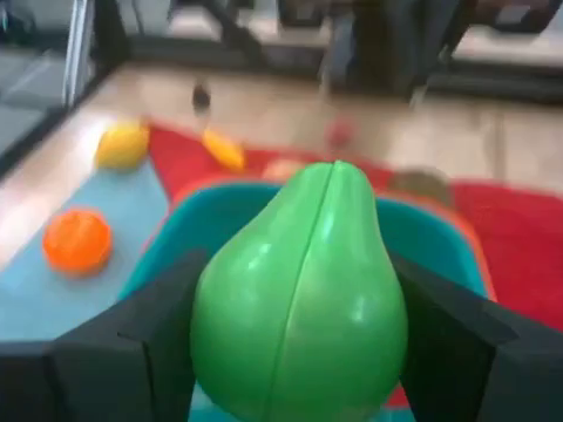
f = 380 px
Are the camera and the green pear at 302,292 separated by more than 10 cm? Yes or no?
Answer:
No
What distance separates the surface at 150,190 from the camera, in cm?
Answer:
35.4 cm
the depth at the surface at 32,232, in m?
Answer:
0.325 m
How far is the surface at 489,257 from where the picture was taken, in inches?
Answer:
12.1 in
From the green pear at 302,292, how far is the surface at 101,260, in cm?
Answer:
26.1 cm
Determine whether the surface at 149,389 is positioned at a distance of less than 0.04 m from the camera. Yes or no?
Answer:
No
